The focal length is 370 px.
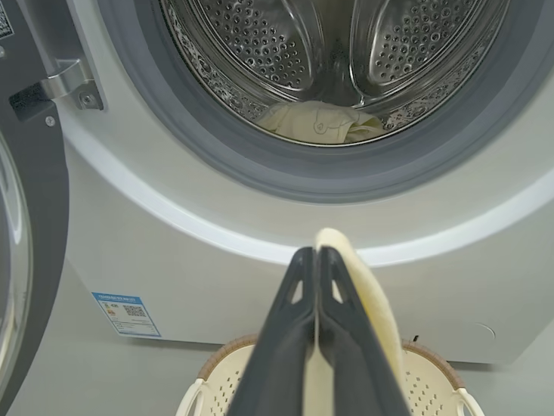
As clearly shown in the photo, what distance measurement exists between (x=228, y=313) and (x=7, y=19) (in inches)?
14.33

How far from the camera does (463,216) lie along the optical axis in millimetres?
340

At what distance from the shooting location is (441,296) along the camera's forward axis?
401mm

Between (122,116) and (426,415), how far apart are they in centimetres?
45.1

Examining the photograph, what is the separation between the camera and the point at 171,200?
0.380 m

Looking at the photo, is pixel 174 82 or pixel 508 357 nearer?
pixel 174 82

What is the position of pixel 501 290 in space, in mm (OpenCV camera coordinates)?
(242, 90, 381)

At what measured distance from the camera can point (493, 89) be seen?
26.7 cm

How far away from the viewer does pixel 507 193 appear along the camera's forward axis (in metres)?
0.314

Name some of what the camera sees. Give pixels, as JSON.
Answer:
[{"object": "steel drum", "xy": [332, 23]}, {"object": "fabric", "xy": [363, 288]}]

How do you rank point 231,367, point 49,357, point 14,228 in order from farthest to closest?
point 49,357
point 231,367
point 14,228

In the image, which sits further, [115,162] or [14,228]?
[115,162]

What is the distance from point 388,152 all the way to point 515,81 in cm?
12.0

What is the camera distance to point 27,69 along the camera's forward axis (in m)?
0.250

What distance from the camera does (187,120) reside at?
1.047 feet

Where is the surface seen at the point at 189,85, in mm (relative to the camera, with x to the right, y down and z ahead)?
(-81, -114, 352)

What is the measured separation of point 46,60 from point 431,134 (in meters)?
0.307

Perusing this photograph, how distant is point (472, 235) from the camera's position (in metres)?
0.338
